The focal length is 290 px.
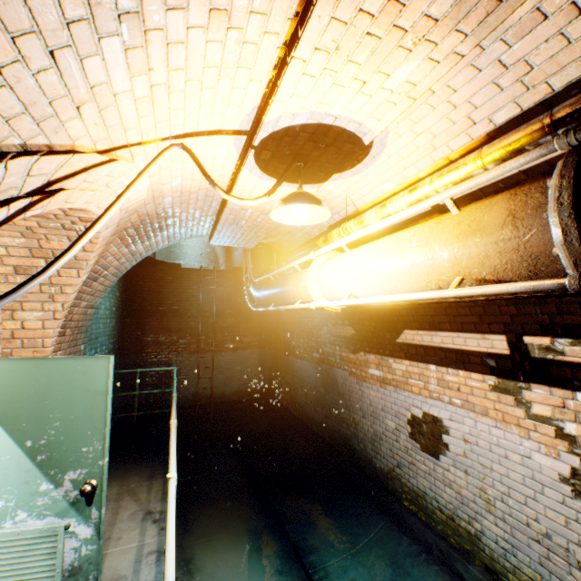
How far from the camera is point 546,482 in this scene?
2635 mm

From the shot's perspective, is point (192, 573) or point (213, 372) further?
point (213, 372)

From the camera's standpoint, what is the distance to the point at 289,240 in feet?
16.2

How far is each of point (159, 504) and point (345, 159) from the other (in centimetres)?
467

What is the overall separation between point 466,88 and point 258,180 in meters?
1.72

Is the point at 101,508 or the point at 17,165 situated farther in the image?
the point at 101,508

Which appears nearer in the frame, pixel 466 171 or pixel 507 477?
pixel 466 171

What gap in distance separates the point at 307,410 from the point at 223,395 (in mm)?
3256

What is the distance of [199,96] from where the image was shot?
1.73 m

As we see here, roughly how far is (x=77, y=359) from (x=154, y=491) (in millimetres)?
2865

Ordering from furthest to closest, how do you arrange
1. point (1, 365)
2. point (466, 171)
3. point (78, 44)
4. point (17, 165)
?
point (1, 365) → point (466, 171) → point (17, 165) → point (78, 44)

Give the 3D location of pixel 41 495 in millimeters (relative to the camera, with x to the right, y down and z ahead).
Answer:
(-1908, 1568, 2225)

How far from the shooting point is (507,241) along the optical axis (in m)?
1.21

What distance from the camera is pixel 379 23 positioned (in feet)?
4.24

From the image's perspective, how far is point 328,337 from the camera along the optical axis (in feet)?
21.2

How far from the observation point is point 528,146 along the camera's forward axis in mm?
1462

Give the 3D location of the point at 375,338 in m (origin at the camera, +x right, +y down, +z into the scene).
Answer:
(1.41, 0.79, 4.84)

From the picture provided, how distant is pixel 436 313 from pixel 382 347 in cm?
131

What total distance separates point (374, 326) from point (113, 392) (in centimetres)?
654

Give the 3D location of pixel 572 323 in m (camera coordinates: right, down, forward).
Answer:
(2.30, 0.27, 2.38)

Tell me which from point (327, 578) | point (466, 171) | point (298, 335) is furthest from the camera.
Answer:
point (298, 335)

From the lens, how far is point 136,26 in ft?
3.88

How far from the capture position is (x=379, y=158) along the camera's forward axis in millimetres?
2492
